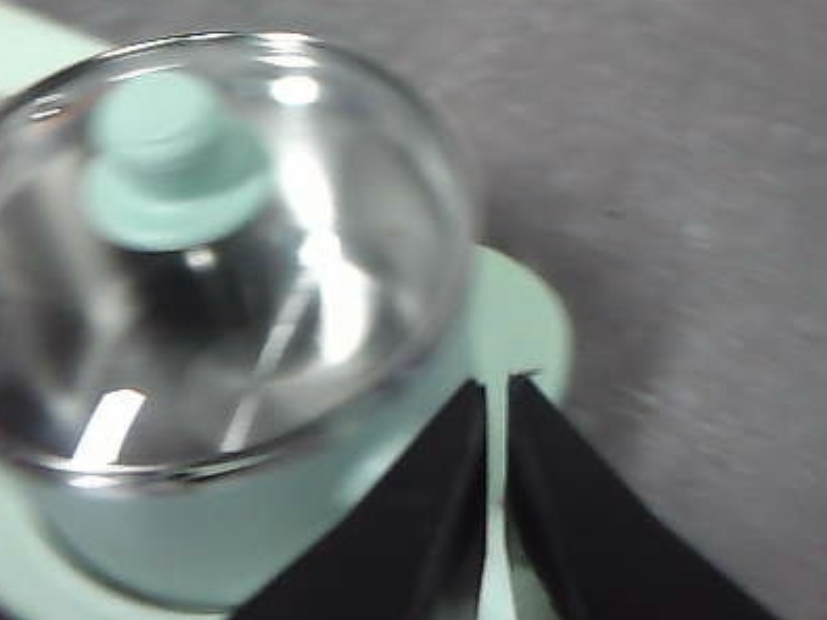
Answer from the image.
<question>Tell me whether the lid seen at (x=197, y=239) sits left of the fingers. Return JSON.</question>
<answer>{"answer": true}</answer>
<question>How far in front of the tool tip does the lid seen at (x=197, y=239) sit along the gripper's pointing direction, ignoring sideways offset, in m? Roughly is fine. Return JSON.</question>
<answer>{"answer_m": 0.12}</answer>
